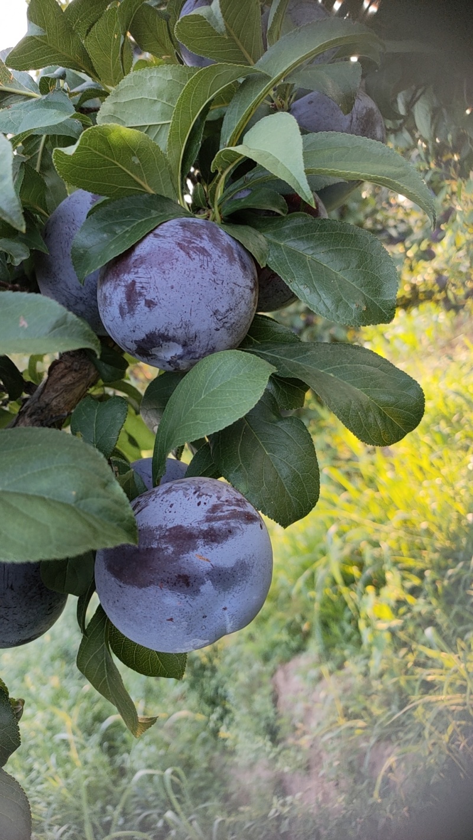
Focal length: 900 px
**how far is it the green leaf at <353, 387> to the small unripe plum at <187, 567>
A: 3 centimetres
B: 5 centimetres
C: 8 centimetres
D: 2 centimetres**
C: 8 centimetres

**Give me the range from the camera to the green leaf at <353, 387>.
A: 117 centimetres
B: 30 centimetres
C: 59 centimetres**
B: 30 centimetres

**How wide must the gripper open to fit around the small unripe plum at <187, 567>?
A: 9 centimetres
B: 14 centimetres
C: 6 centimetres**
C: 6 centimetres

